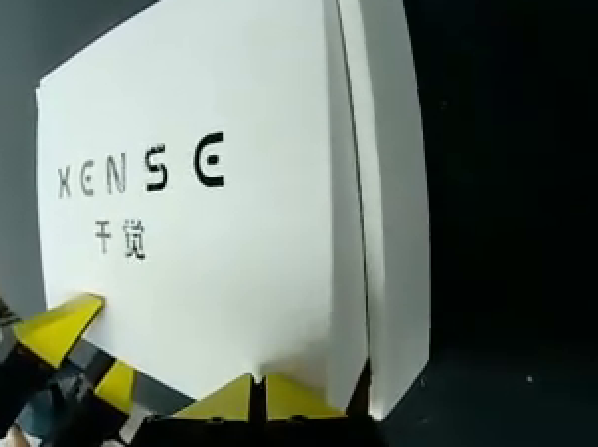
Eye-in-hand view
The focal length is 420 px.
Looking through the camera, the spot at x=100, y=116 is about 14 centimetres away.
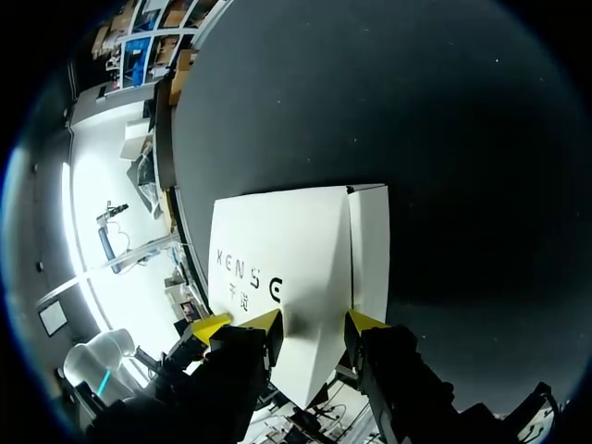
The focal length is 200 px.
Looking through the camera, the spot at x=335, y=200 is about 10 centimetres away.
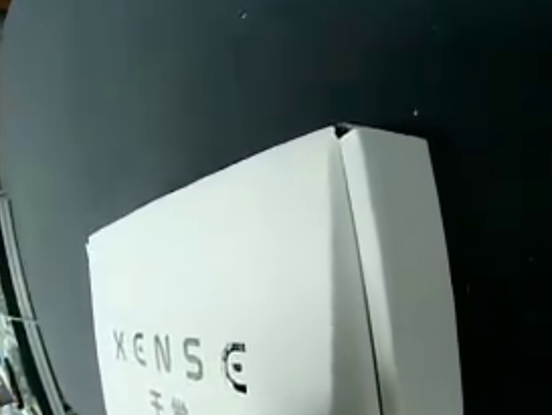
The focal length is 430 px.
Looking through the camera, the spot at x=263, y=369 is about 12 centimetres away.
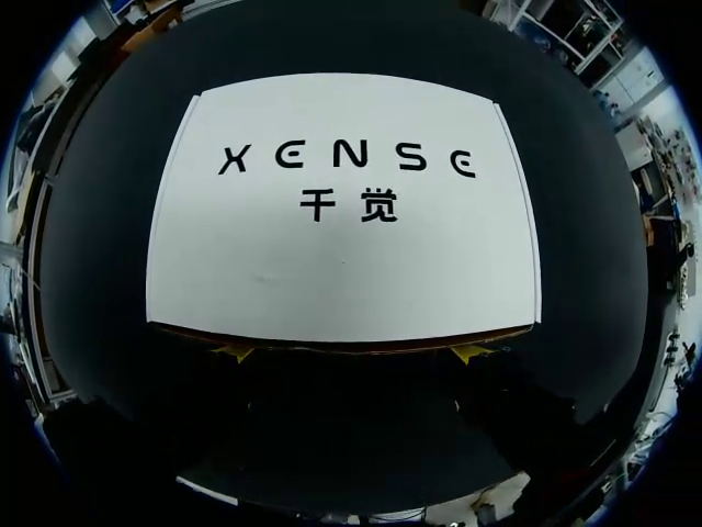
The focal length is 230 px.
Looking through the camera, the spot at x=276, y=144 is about 8 centimetres away.
